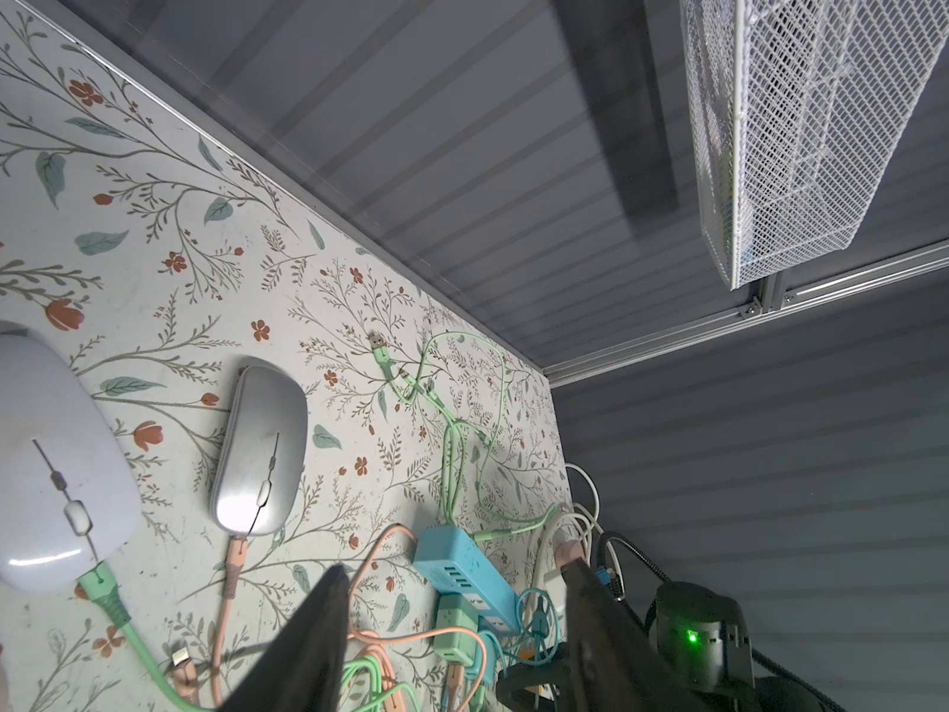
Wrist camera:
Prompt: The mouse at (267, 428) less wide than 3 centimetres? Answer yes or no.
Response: No.

